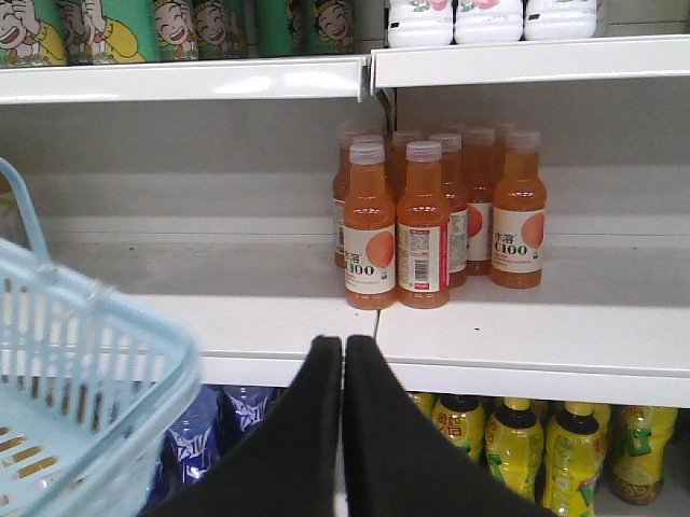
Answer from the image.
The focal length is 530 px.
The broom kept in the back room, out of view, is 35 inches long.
> I'd like the distance from the camera to the spot at (640,293). Answer in a sentence.
Looking through the camera, the spot at (640,293) is about 65.3 cm away.
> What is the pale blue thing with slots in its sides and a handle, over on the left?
It's a shopping basket.
> From the camera's point of view, is the spot at (588,159) more than 45 cm away? Answer yes or no.
yes
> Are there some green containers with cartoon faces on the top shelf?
Yes, several green containers with cartoon faces are up there.
> Measured from the camera, is the spot at (637,18) farther than the spot located at (582,324)? Answer yes or no.
yes
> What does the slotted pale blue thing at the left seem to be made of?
Molded plastic
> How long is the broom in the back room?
The broom is 35 inches long.
> Is the spot at (452,50) farther from the camera than the orange bottles located at (423,231)? Answer yes or no.
no
